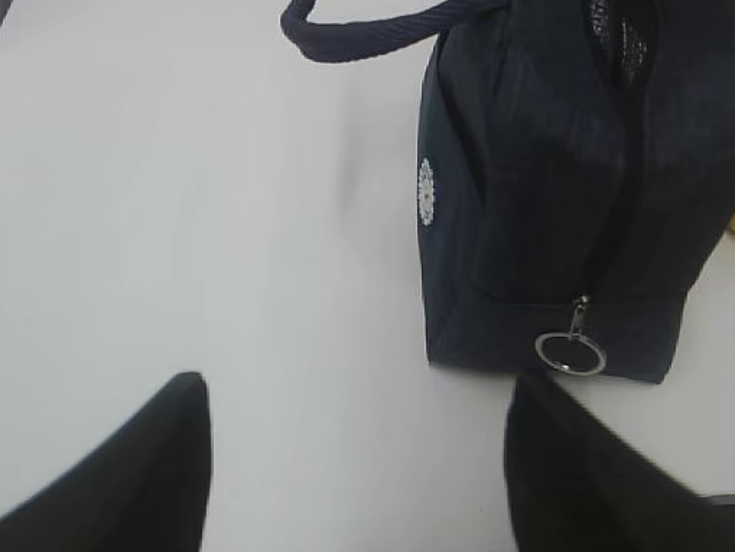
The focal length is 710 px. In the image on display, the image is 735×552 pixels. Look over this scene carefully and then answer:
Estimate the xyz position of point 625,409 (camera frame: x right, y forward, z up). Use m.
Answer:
(0.124, 0.353, -0.064)

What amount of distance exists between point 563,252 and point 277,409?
167 mm

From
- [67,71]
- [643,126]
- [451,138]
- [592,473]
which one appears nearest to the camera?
[592,473]

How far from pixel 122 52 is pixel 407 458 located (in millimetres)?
367

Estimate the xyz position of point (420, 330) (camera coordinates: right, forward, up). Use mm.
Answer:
(28, 380, -29)

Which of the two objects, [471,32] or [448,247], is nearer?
[471,32]

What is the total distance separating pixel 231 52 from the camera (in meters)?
0.513

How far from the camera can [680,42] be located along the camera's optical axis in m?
0.234

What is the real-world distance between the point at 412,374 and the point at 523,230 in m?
0.129

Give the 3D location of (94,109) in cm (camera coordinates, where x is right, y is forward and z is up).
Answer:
(-18.9, 48.3, 11.6)

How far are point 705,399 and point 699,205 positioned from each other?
14.4 centimetres

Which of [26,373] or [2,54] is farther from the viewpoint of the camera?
[2,54]

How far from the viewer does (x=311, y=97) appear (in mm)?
483

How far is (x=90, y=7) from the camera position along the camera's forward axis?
550mm

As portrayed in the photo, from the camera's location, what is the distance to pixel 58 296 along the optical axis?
1.307ft

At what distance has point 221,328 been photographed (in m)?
0.384

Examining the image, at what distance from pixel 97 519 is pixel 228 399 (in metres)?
0.289

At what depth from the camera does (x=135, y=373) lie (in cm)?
37.1

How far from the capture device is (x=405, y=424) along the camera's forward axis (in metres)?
0.352

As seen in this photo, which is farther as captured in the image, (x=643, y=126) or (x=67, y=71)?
(x=67, y=71)

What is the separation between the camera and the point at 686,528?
0.077 m

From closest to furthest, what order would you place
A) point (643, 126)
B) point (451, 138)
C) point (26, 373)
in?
point (643, 126) < point (451, 138) < point (26, 373)

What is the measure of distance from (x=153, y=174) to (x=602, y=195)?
301 mm
